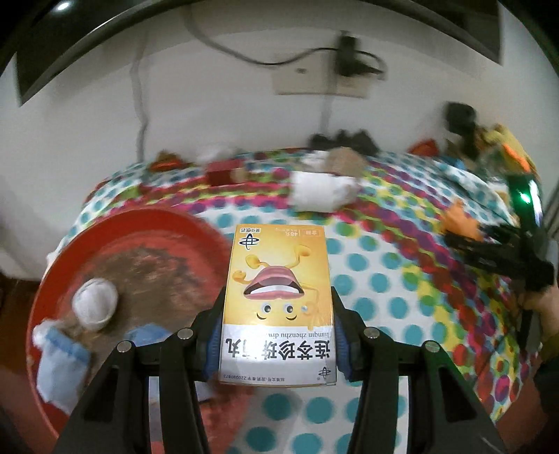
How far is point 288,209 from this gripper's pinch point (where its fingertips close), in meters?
0.167

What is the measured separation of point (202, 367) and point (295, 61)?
391mm

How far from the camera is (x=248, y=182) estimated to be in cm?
32.4

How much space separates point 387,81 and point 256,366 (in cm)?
45.6

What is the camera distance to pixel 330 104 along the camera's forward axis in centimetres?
32.9

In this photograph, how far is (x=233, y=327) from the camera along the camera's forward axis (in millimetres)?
87

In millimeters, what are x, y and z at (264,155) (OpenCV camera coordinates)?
(-27, -152, 381)

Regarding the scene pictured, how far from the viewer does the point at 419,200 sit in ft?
0.952

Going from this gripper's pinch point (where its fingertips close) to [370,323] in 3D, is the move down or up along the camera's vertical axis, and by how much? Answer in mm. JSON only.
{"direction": "down", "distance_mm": 46}

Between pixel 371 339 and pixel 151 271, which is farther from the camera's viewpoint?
pixel 151 271

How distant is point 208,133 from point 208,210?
0.572ft

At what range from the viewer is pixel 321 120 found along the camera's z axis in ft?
1.161

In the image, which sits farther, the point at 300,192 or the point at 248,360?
the point at 300,192

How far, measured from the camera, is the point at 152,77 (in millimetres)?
249

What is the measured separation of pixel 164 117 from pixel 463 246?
51.3 cm

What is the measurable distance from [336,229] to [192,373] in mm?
226

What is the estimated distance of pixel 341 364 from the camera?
0.072 meters

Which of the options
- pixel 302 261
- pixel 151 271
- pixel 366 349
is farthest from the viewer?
pixel 151 271

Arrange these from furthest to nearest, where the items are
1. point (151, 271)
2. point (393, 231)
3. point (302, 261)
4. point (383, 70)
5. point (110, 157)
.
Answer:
point (110, 157), point (383, 70), point (393, 231), point (151, 271), point (302, 261)

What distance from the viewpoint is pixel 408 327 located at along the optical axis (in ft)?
0.549

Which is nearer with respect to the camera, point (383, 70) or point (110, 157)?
point (383, 70)

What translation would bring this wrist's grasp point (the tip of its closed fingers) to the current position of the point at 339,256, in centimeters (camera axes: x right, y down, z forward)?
(6.7, -1.3, 9.9)

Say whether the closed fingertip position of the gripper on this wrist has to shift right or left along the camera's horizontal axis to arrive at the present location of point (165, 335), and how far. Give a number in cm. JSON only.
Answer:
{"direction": "left", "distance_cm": 8.9}

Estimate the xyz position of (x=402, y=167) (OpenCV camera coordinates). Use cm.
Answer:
(24.4, -13.8, 35.8)

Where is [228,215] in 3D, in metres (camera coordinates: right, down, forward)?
(-0.066, -0.029, 0.278)

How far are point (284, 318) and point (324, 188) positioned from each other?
0.602 ft

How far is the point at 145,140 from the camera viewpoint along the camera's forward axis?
33.9cm
